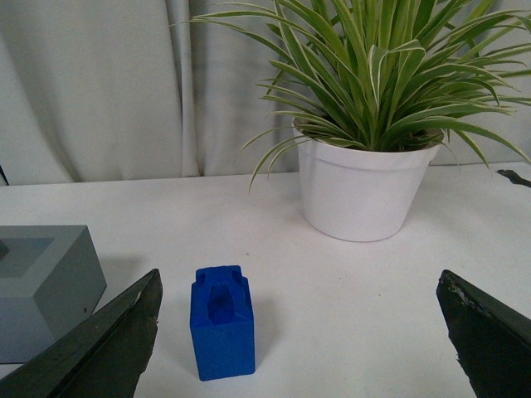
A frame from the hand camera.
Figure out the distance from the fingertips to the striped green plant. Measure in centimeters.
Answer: That's about 28.0 cm.
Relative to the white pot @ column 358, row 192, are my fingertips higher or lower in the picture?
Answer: In the picture, the fingertips appear lower than the white pot @ column 358, row 192.
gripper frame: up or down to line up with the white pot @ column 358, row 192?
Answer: You'd move down.
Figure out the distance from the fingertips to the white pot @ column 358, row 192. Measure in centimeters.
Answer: That's about 28.1 cm.
